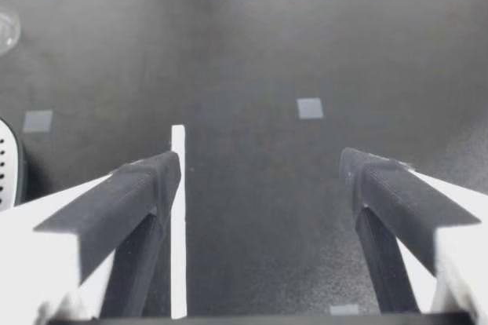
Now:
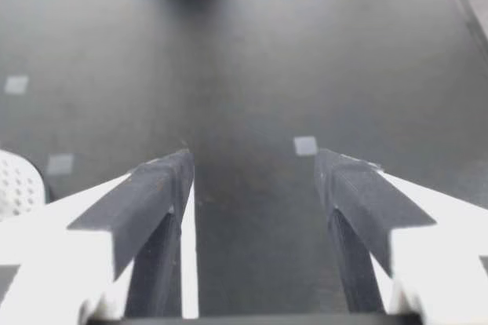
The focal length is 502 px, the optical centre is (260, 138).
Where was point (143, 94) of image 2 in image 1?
[132, 45]
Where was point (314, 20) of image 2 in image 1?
out of view
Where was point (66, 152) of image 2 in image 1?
[44, 109]
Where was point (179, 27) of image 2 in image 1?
out of view
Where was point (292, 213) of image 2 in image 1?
[293, 183]
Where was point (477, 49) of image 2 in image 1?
out of view
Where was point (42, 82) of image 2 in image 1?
[19, 29]
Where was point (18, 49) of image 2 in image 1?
out of view
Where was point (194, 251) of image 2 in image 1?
[185, 222]
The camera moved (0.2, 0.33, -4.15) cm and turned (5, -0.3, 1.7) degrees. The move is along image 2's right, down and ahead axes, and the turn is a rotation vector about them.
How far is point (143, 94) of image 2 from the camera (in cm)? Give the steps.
Match in image 1: (132, 45)
Lens distortion: small
Without the rotation = (132, 45) rotated by (-5, 0.3, -1.7) degrees = (134, 94)
Disparity in x = 134 − 143 = -9 px, too small to triangulate
Depth by eye ≈ 46.6 cm
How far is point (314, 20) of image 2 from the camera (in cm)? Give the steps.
Match in image 1: out of view, so can't triangulate
Depth by eye ≈ 52.8 cm
